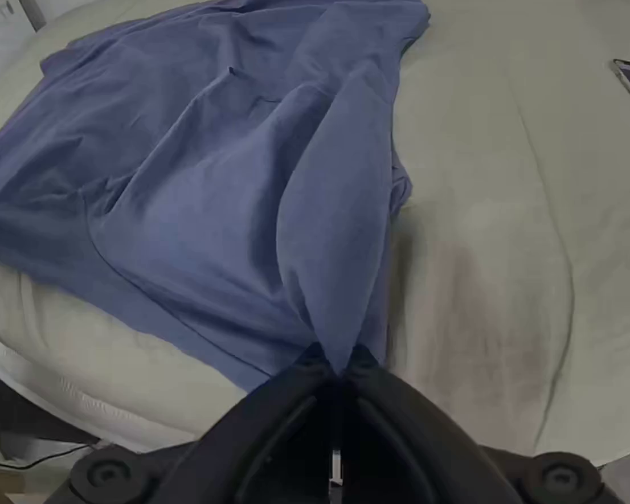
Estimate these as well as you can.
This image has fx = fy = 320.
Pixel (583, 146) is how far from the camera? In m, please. 0.166
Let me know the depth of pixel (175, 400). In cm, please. 15.5
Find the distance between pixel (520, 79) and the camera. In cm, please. 20.2
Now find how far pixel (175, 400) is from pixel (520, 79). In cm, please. 33.0
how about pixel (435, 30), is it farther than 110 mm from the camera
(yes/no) Yes
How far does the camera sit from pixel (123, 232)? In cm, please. 19.3
